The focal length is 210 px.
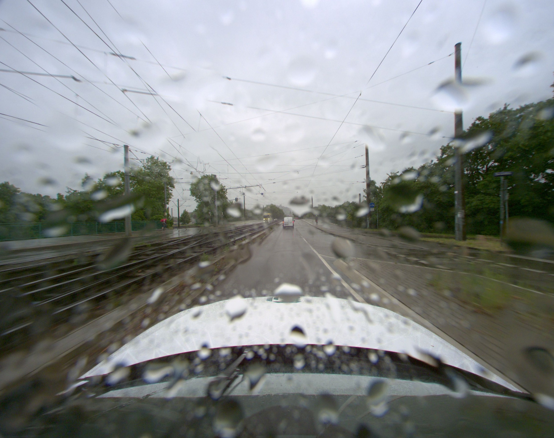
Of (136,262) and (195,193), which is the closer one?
(136,262)

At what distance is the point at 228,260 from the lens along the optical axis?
7.22 meters

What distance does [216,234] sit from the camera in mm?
19430

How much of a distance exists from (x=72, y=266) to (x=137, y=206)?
103 feet

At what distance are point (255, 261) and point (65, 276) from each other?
5140 millimetres

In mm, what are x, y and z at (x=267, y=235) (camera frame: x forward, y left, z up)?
(18428, 1212, -1576)

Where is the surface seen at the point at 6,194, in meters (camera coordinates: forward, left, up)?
(47.76, 63.21, 5.37)

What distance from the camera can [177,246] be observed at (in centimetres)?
1217

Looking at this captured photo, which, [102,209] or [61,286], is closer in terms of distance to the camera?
[61,286]

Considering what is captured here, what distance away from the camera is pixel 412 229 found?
20516 millimetres

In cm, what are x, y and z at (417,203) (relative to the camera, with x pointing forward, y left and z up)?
(2024, -1334, 139)

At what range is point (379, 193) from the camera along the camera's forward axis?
2880 cm

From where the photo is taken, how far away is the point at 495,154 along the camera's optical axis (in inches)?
649

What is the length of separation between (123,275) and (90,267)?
161 cm

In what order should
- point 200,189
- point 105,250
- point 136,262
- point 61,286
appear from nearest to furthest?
1. point 61,286
2. point 136,262
3. point 105,250
4. point 200,189

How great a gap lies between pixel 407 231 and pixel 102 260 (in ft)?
72.0

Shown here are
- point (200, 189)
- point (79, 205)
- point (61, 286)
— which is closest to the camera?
point (61, 286)

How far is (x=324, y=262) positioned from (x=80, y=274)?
23.7ft

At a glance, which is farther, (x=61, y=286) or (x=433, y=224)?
(x=433, y=224)

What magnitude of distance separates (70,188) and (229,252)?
27687mm

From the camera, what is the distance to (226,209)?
60.1 metres

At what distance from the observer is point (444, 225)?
19188 mm

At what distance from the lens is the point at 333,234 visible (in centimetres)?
1952
